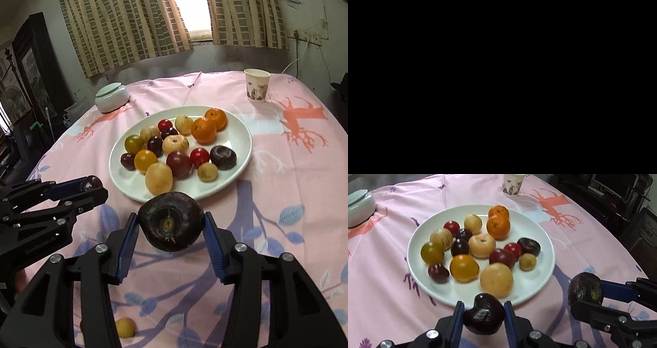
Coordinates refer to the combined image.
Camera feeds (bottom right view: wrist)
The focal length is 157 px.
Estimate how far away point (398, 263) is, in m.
0.257
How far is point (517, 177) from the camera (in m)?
0.396
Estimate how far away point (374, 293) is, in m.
0.217
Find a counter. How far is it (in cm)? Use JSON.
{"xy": [356, 282], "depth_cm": 22.7}
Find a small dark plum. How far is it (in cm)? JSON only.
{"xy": [483, 316], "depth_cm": 10.8}
